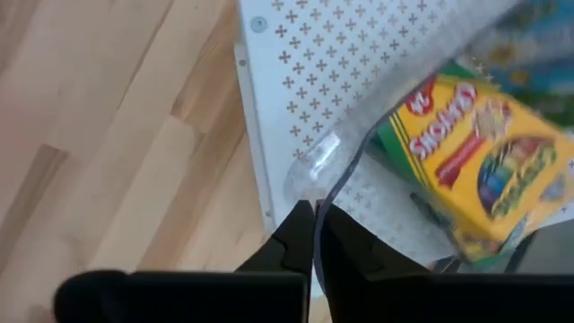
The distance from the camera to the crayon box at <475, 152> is 166 mm.
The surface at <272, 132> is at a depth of 184 mm.
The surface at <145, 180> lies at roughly 308 mm from the camera.
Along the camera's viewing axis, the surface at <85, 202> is 298 mm out.
